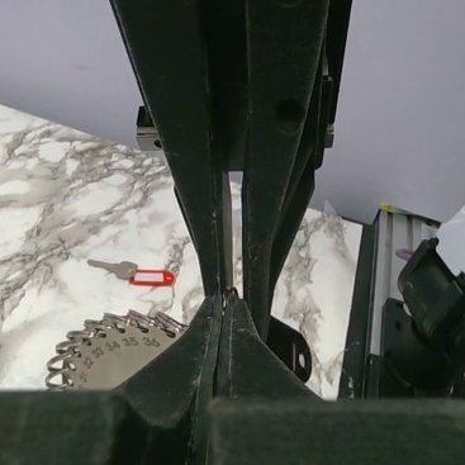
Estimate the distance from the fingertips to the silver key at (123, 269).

40 cm

